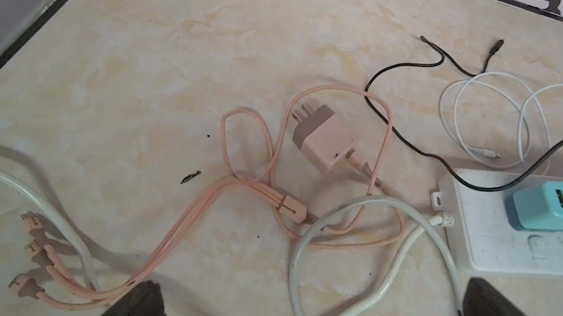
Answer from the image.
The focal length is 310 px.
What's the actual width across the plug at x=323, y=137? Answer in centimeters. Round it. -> 5 cm.
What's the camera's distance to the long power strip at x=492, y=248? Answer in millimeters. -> 246 mm.
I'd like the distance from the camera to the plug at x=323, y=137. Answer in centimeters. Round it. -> 28 cm.
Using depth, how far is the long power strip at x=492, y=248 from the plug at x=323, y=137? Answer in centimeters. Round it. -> 16 cm.
